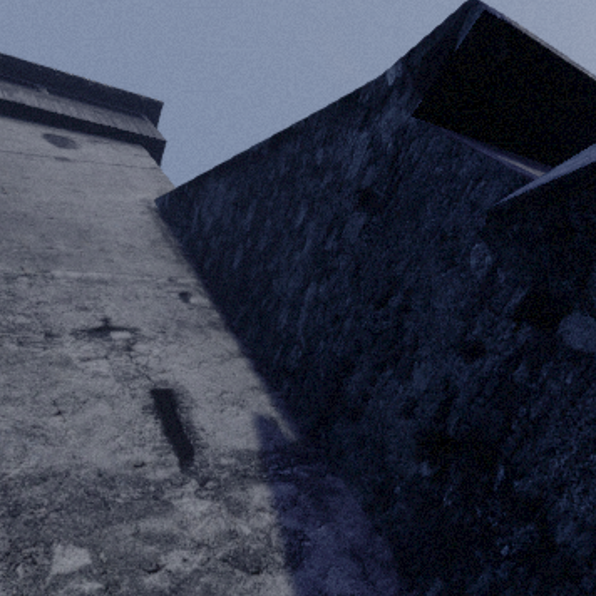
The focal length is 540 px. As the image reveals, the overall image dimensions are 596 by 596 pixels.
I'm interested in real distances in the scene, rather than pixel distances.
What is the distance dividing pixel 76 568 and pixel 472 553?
212 centimetres

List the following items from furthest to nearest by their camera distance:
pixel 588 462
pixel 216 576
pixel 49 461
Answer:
pixel 49 461
pixel 216 576
pixel 588 462

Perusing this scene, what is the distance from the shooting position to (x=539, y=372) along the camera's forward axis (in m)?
2.71

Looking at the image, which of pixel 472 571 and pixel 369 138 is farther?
pixel 369 138

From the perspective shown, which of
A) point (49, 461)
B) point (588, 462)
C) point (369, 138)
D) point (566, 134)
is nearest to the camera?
point (588, 462)

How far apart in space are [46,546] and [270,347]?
247 centimetres

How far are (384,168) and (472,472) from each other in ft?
6.65

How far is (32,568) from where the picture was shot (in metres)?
2.58

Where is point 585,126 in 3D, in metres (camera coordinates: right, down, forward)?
(2.25, -1.34, 4.23)

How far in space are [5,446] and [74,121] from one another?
7063 mm

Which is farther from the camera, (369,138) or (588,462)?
(369,138)

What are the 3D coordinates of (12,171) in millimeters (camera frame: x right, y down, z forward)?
(-3472, -1535, 6540)

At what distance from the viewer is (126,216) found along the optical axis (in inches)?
260

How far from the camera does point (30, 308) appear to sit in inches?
171

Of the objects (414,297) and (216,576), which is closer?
(216,576)

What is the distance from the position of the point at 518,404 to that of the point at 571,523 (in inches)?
23.6

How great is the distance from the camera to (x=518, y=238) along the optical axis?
2654 millimetres

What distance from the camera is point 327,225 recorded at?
4165mm

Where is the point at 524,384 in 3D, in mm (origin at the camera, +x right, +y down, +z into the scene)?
(1176, 448, 2771)

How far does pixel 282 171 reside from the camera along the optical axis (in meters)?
4.72

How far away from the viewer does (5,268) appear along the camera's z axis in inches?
185

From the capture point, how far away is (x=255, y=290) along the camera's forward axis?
504 centimetres

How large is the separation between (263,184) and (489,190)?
2456mm
